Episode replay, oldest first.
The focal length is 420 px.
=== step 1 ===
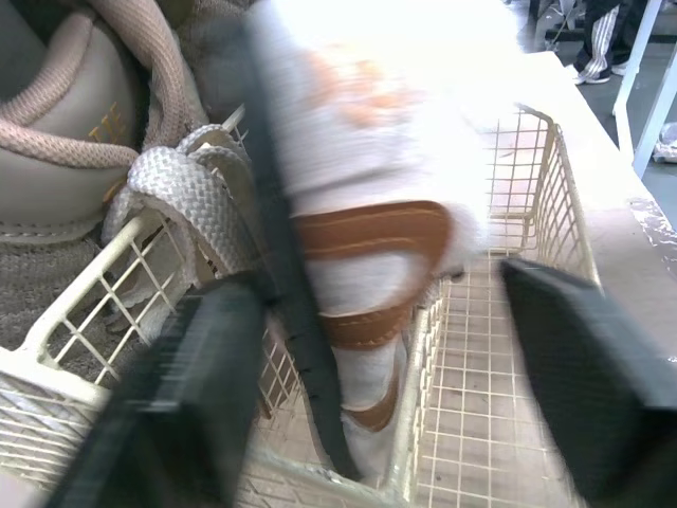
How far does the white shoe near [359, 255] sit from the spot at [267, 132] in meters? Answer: 0.030 metres
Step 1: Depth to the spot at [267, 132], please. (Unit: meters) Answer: 0.081 metres
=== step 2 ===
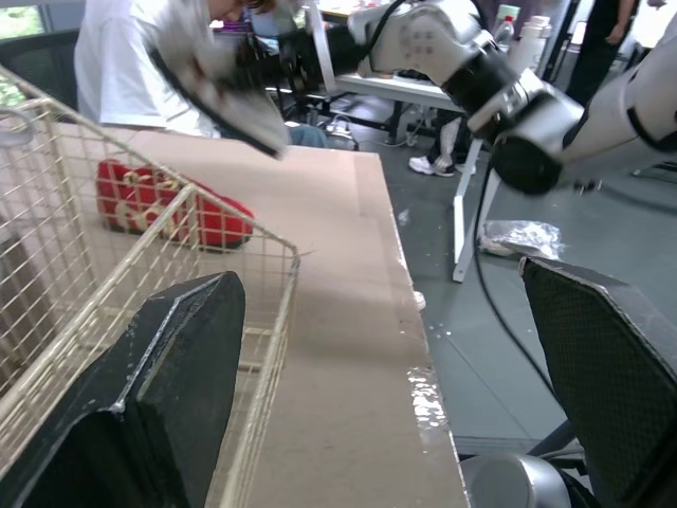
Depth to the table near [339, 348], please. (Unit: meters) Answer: 0.330 metres
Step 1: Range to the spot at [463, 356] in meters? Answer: 0.258 metres
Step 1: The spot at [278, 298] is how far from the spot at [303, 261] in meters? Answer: 0.012 metres
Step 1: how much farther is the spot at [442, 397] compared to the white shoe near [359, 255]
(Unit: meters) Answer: 0.157 metres
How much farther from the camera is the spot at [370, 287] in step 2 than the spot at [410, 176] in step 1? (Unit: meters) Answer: 0.319 metres
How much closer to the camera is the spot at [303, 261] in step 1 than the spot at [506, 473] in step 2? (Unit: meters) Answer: 0.269 metres
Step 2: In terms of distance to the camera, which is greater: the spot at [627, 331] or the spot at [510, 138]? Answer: the spot at [510, 138]
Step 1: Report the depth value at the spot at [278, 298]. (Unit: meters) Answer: 0.091 metres
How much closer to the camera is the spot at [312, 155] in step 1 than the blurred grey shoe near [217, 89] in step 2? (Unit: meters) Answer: 0.258 metres
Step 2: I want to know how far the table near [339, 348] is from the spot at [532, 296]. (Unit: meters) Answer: 0.246 metres
